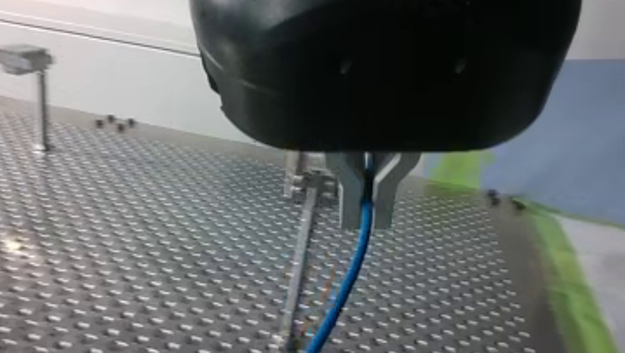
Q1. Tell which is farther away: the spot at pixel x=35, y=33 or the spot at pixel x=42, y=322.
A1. spot at pixel x=35, y=33

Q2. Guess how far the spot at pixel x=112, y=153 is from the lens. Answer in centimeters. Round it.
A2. 63

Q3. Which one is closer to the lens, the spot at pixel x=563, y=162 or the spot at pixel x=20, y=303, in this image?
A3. spot at pixel x=20, y=303

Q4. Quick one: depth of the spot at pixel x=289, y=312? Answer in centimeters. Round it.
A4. 34

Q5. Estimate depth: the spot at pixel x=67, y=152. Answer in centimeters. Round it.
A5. 61

